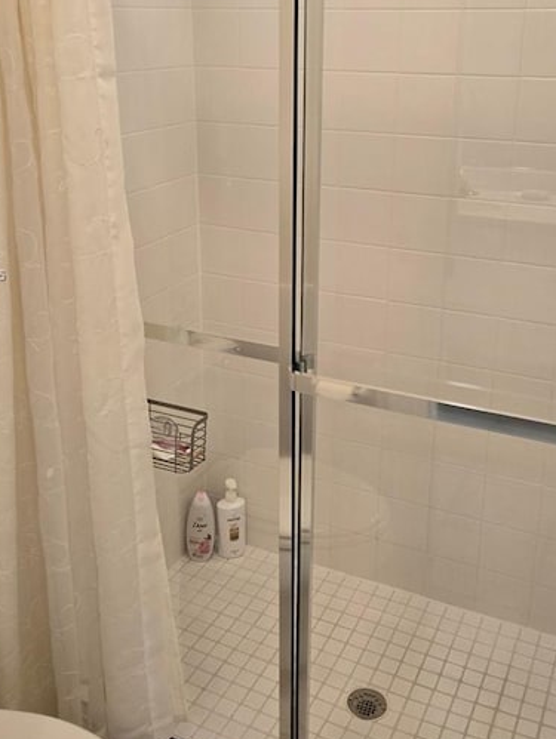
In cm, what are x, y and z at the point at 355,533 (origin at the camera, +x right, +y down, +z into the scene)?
(19, 41, 213)

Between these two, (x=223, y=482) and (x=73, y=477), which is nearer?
(x=73, y=477)

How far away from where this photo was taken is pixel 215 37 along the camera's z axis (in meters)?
1.90

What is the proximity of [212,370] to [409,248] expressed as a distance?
540 mm

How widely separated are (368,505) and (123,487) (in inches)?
30.2

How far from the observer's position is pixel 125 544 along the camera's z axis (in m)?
1.62

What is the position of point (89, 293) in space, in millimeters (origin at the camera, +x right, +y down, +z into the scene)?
(-325, -132, 1431)

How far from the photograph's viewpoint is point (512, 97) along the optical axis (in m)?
1.70

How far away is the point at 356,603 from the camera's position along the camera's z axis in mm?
2153

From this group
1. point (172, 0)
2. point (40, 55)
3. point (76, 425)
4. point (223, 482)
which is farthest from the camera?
point (223, 482)

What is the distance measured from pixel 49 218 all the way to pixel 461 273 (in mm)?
947

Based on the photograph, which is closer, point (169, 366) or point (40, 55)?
point (40, 55)

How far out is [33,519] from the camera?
1.71m

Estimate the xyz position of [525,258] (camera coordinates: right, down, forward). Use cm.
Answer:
(55, -25, 181)

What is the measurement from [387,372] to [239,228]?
510 mm

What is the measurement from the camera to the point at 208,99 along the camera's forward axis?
6.41ft

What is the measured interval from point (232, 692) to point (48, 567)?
0.61 metres

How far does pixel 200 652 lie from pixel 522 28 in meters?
1.61

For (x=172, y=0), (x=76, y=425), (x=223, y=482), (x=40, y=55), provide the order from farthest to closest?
(x=223, y=482)
(x=172, y=0)
(x=76, y=425)
(x=40, y=55)

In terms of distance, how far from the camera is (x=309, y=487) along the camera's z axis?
1676mm

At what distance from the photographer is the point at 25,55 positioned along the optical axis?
1338 mm

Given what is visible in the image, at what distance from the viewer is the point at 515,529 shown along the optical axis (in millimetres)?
2079

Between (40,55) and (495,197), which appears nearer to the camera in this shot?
(40,55)
